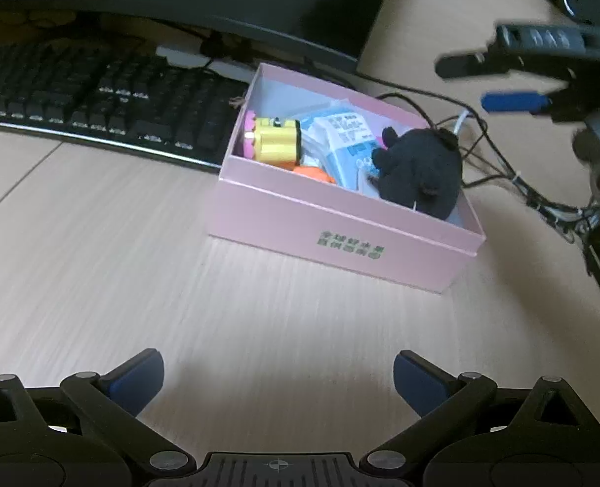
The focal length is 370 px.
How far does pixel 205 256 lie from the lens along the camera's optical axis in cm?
23.6

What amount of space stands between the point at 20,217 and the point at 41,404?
193mm

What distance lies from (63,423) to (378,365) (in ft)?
0.622

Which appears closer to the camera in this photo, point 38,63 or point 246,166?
point 246,166

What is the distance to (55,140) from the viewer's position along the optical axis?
0.263 meters

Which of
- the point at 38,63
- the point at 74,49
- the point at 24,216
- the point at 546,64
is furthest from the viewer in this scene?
the point at 74,49

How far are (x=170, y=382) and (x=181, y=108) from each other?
227 mm

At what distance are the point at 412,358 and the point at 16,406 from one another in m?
0.125

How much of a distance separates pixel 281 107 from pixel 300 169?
5.41 inches

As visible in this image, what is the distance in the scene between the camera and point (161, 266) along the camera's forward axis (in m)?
0.219

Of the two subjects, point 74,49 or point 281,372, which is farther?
point 74,49

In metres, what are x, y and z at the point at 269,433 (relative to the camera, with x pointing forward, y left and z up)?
(0.171, 0.015, -0.098)

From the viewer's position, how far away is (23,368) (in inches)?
5.64

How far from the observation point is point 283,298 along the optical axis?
235mm

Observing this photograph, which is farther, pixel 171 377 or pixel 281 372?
pixel 281 372

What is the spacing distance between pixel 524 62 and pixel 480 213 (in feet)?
0.950

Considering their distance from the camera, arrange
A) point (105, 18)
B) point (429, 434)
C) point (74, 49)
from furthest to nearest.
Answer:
point (105, 18), point (74, 49), point (429, 434)

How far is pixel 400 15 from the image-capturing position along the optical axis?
0.398 metres

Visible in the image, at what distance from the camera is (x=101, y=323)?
0.588 ft

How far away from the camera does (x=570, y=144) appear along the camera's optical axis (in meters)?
0.456

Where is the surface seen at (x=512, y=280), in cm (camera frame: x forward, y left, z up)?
(34.9, -23.1, -3.7)

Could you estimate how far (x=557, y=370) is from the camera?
27.9cm

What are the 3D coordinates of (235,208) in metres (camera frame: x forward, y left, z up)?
(0.232, 0.041, 0.023)
